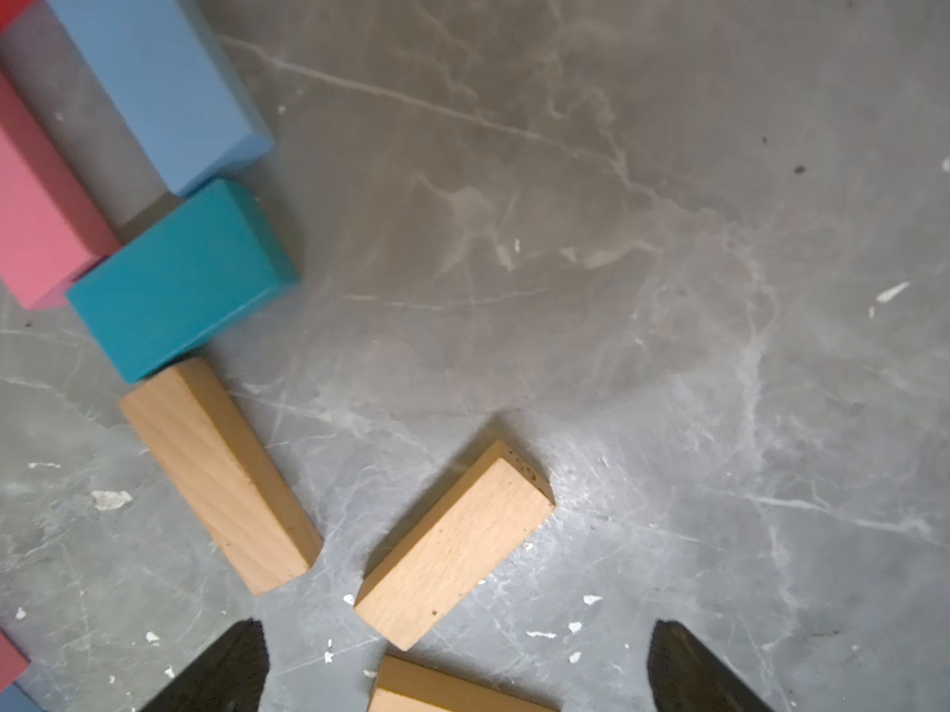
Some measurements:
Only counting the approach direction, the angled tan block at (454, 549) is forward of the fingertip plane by 5 cm.
